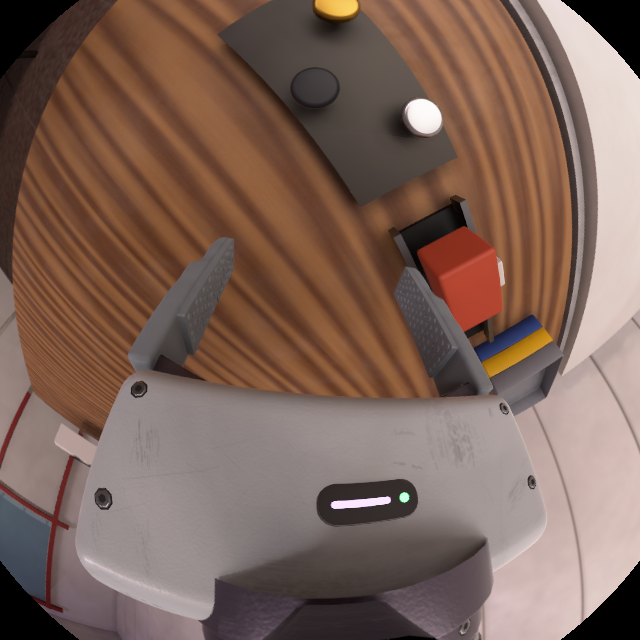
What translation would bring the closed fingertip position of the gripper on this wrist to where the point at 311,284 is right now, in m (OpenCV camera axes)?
(-0.010, -0.009, 0.137)

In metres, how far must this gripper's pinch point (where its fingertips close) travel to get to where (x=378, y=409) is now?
0.108

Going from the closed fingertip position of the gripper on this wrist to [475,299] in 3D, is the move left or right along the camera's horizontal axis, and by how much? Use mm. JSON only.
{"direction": "right", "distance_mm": 141}

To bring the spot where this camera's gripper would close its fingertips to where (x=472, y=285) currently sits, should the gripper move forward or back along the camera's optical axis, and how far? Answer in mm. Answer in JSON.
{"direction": "forward", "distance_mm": 34}

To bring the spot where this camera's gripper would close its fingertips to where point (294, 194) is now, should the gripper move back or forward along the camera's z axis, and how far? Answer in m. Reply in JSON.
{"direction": "forward", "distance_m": 0.069}

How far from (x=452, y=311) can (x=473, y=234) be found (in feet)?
0.243

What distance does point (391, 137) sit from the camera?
0.158 meters

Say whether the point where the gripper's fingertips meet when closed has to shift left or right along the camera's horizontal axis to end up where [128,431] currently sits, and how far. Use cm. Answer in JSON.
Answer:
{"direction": "left", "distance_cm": 3.6}

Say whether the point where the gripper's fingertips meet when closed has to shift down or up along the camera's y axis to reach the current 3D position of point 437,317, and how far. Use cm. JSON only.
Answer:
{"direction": "down", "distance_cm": 3.1}

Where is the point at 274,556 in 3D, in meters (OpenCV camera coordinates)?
(-0.007, 0.036, 0.024)

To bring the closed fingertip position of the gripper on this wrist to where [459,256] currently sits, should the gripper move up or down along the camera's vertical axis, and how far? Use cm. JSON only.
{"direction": "up", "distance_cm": 2.1}

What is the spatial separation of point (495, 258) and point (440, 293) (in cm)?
6.0

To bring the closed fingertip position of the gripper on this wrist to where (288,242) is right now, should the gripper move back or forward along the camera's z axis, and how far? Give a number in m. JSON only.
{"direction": "forward", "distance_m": 0.102}

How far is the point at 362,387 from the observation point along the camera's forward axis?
0.422m

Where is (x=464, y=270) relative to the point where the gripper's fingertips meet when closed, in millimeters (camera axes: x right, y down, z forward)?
(116, -8, 25)

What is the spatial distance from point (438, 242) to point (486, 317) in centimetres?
8.9

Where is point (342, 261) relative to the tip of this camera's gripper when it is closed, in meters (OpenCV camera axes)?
(0.025, -0.032, 0.118)

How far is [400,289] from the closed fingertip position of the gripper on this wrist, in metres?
0.053

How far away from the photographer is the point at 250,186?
0.667ft

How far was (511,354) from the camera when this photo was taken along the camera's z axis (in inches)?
12.00
